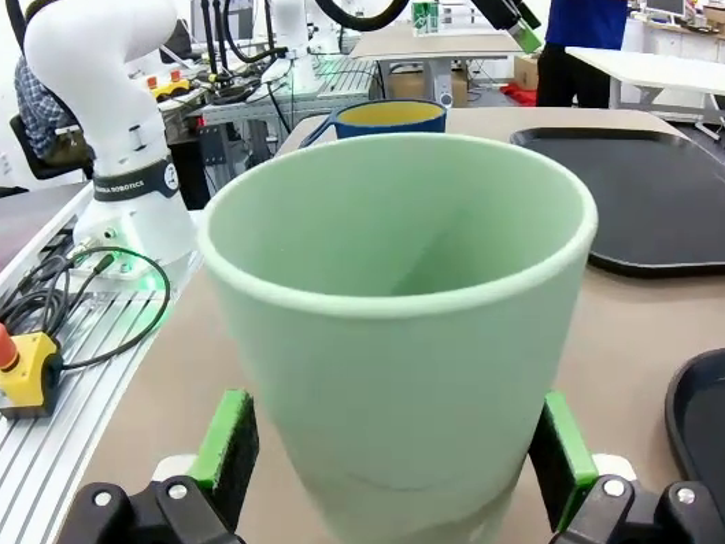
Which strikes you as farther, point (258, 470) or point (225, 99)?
point (225, 99)

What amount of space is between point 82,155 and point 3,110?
3.416 feet

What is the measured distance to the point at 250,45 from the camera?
2286 millimetres

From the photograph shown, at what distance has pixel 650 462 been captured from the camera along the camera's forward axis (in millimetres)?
204

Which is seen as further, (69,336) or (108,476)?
(69,336)

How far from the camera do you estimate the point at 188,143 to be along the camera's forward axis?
7.164 ft

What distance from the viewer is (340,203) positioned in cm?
13.0

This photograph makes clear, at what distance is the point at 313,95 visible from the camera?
1572 mm

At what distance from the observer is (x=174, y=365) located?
1.006 feet

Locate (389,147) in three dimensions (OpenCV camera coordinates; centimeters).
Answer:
(0.7, -3.2, 12.4)

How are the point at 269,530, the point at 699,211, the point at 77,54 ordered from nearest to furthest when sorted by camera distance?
the point at 269,530 → the point at 699,211 → the point at 77,54

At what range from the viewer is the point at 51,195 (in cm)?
85.7

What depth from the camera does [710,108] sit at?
9.450ft

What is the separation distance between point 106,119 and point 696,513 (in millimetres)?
666

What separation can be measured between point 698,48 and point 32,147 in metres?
4.519

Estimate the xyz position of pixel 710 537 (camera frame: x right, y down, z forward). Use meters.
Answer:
(0.063, 0.050, 0.065)

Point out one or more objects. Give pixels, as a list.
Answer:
- mug (388, 117)
- tumbler (398, 319)

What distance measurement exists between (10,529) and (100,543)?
0.423m
